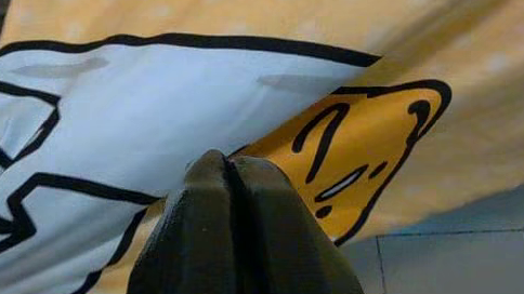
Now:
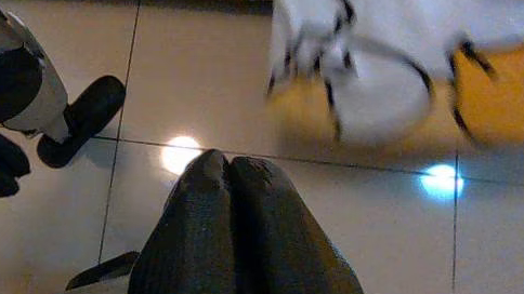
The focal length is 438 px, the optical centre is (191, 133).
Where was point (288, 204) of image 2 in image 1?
on the gripper
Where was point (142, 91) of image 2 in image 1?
hidden
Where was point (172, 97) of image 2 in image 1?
hidden
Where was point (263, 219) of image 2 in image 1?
on the gripper
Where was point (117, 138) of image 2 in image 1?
hidden
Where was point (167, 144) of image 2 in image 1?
hidden
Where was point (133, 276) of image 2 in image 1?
on the gripper
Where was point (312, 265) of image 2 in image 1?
on the gripper
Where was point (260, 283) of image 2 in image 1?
on the gripper
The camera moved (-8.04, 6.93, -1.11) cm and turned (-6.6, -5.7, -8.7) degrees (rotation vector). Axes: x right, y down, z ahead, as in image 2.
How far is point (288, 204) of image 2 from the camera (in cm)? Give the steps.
Same point in image 1: it moves with the camera, so can't triangulate
Depth by eye ≈ 7.4 cm
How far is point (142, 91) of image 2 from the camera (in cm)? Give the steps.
Same point in image 1: hidden, so can't triangulate
Depth by eye ≈ 75.1 cm
